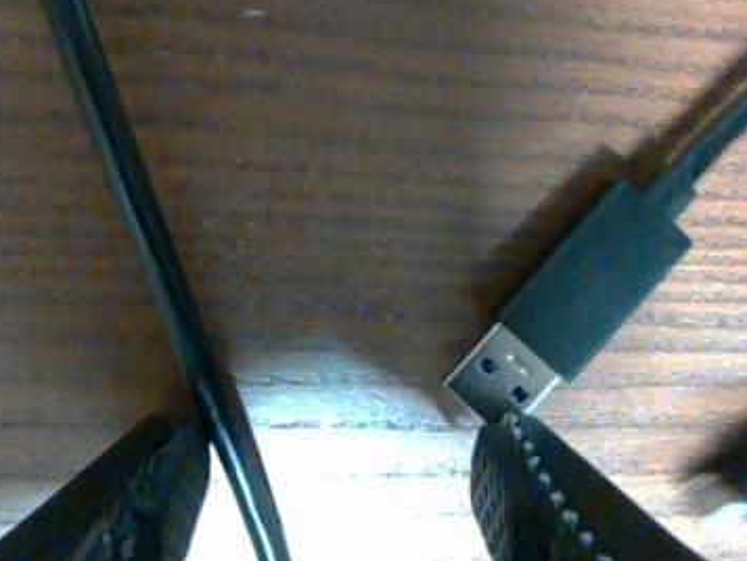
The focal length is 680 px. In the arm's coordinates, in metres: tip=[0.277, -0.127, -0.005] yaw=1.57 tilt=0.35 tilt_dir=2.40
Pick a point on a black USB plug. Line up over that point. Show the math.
Black USB plug: pixel (609, 262)
Going straight down, the gripper lands at: (324, 428)
Gap right in the picture ≈ 0.041 m
Gap up in the picture ≈ 0.026 m
Picture right, in the arm's axes = (cos(yaw), sin(yaw)) = (cos(1.57), sin(1.57)) = (0.001, 1.000)
Picture up, in the arm's axes = (-sin(yaw), cos(yaw)) = (-1.000, 0.001)
Move = gap right · picture right + gap up · picture up = 0.041 · (0.001, 1.000) + 0.026 · (-1.000, 0.001) = (-0.026, 0.041) m
Goal = tip + move = (0.277, -0.127) + (-0.026, 0.041) = (0.251, -0.086) m
Length of the move = √((-0.026)² + 0.041²) = 0.049 m
Already lined up (within 0.02 m)? 0.049 ≥ 0.02, so no
